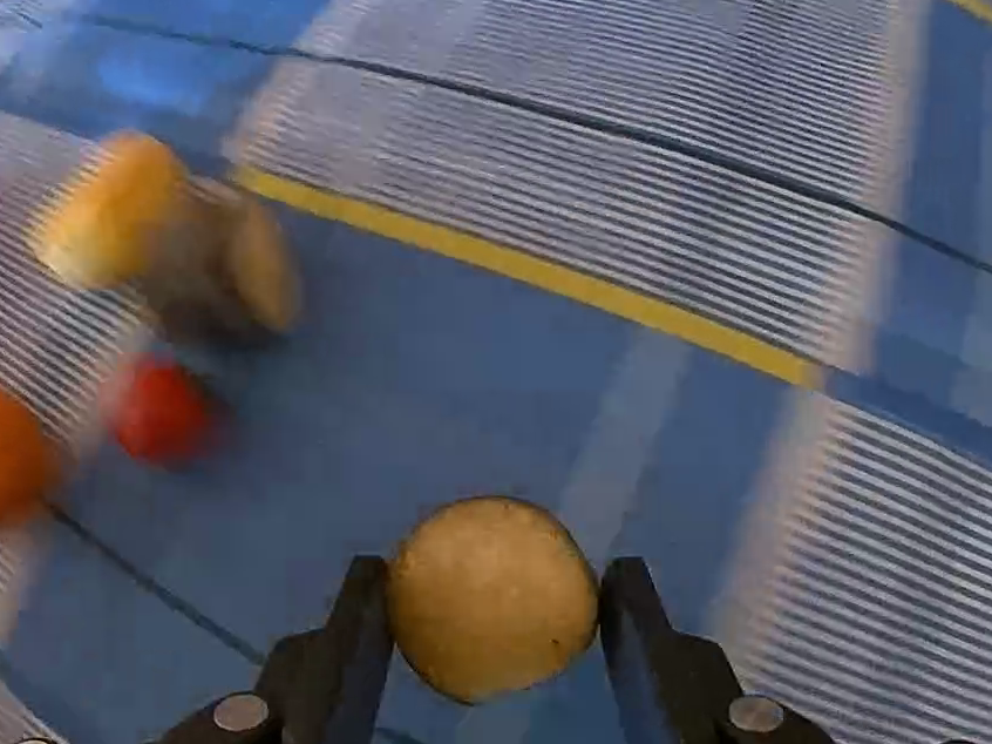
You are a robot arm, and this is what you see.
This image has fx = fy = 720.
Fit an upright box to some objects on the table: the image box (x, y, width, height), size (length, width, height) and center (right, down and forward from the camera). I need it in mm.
- red tomato: [111, 357, 102, 108]; [23, 18, 19]; [-80, 11, 163] mm

